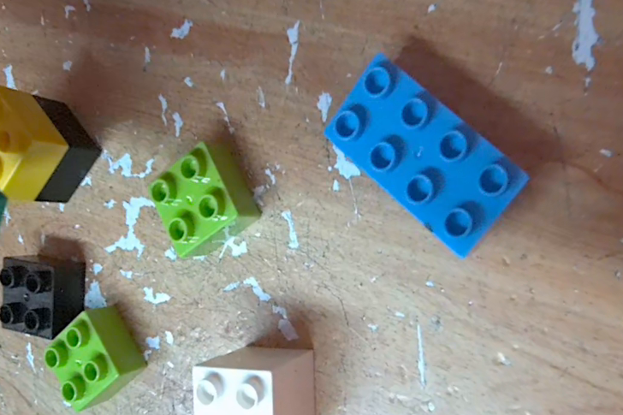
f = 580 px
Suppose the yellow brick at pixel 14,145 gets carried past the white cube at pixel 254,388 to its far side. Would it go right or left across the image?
Right
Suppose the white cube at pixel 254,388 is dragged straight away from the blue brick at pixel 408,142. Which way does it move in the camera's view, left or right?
Left
